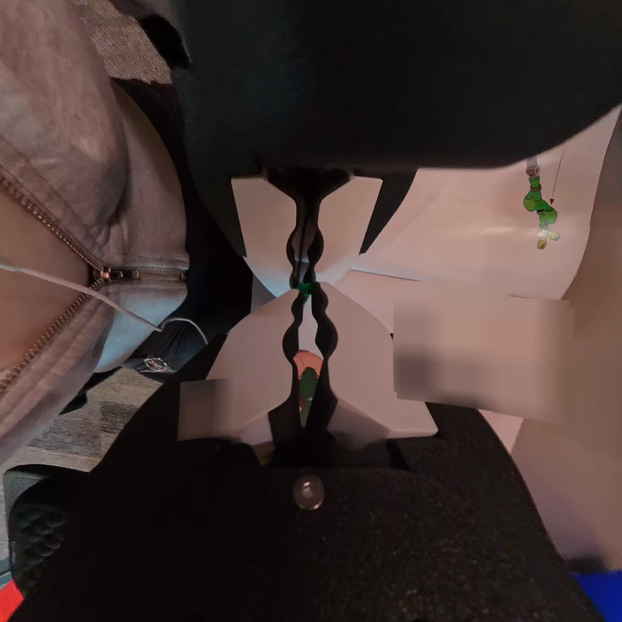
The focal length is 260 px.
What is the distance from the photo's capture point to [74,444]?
1.061 m

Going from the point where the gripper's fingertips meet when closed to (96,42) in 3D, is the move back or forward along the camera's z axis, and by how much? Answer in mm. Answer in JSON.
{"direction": "forward", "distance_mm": 686}

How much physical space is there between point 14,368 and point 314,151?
0.162m

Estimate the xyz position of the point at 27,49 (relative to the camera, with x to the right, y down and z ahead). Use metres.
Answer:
(-0.114, -0.106, 0.105)

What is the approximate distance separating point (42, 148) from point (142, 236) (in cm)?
9.1

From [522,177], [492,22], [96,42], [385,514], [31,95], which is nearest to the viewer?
[492,22]

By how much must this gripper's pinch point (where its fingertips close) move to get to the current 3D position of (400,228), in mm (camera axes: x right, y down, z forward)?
(60, -44, 28)

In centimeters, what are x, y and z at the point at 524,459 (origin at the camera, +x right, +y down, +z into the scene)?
(15.3, 10.7, 18.7)

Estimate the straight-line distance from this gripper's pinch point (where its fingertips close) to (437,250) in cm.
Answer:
9.3

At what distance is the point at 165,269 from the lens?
220 mm

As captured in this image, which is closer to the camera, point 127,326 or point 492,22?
point 492,22

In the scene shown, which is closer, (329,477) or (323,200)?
(329,477)

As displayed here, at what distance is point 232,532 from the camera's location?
0.044 metres

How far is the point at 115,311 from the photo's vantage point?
18.1 cm

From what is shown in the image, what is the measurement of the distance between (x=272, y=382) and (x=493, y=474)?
56 millimetres

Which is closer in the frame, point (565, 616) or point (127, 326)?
point (565, 616)

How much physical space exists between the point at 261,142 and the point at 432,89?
7.9 cm

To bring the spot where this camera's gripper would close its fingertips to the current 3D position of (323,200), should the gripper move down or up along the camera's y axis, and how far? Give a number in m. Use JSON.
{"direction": "up", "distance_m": 0.039}

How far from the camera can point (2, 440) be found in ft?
0.402

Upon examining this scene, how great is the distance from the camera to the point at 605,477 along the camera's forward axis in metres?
0.183

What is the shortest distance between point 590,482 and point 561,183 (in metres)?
0.206

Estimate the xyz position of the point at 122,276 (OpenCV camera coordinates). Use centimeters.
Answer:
(-12.6, -2.3, 17.5)

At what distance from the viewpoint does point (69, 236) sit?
0.130 meters

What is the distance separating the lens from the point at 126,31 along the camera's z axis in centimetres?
81.7

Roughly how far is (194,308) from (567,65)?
0.312 metres

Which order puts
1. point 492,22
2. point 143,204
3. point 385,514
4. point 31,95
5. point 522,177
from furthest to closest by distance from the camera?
1. point 143,204
2. point 522,177
3. point 31,95
4. point 385,514
5. point 492,22

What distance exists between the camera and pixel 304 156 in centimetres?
8.9
